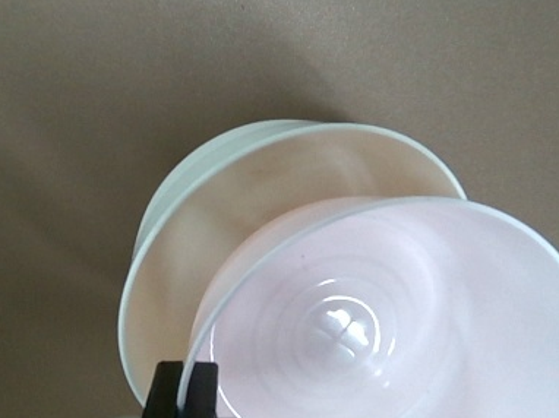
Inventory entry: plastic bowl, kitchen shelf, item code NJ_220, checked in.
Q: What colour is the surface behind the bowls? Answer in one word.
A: Brown
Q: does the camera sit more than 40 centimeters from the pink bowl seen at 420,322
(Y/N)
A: N.
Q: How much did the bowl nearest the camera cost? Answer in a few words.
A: Can't tell from the photo.
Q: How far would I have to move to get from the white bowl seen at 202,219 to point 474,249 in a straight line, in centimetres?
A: Estimated: 9.4 centimeters.
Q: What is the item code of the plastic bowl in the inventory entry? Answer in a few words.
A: NJ_220
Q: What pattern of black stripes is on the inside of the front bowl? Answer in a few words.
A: It has no black stripes.
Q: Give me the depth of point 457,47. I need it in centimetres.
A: About 22.2 centimeters from the camera.
